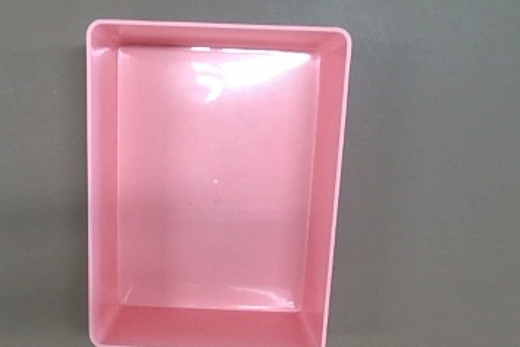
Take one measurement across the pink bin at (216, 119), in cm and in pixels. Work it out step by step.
Actual size ≈ 24.4 cm
Edges: (89, 184), (337, 193)
Size in pixels = √((337 − 89)² + (193 − 184)²) = 248 px
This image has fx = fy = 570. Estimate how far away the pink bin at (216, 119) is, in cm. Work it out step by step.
Depth = focal length × actual size / size in pixels = 570 × 24.4 / 248 = 56.1 cm
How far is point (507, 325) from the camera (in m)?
0.666
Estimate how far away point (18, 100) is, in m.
0.623
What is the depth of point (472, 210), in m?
0.636
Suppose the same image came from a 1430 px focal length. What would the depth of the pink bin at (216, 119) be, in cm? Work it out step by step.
Depth = focal length × actual size / size in pixels = 1430 × 24.4 / 248 = 140.7 cm
